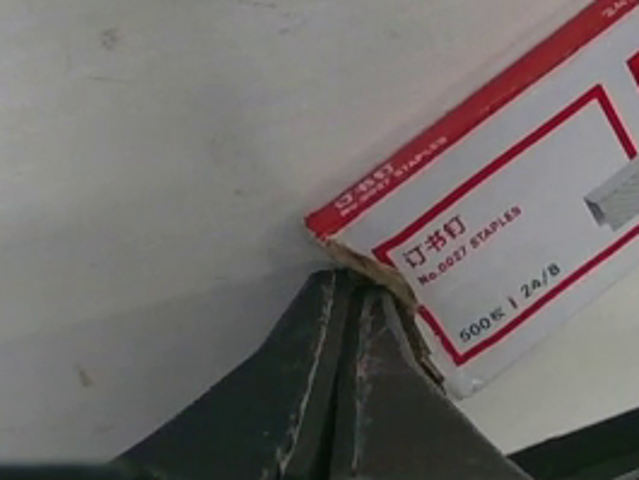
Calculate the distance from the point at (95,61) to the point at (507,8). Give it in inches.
2.4
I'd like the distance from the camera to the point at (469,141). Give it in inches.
5.5
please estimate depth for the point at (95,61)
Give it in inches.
5.1
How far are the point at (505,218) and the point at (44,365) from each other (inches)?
2.8
